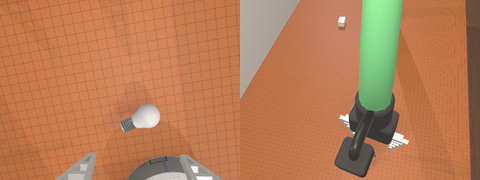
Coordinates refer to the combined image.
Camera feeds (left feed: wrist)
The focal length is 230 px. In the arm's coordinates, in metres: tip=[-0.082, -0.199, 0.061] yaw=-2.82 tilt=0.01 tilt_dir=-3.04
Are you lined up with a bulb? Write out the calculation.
Bulb: pixel (142, 118)
Spot straight below the gripper: (134, 125)
Offset right in the picture ~ 0.005 m
Offset up in the picture ~ 0.015 m
Picture right, in the arm's axes = (cos(yaw), sin(yaw)) = (cos(-2.82), sin(-2.82)) = (-0.949, -0.316)
Picture up, in the arm's axes = (-sin(yaw), cos(yaw)) = (0.316, -0.949)
Move = offset right * picture right + offset up * picture up = 0.005 * (-0.949, -0.316) + 0.015 * (0.316, -0.949) = (0.000, -0.016) m
Goal = tip + move = (-0.082, -0.199) + (0.000, -0.016) = (-0.082, -0.215) m
Length of the move = sqrt(0.000**2 + (-0.016)**2) = 0.016 m
Lined up (within 0.02 m)? 0.016 < 0.02, so yes
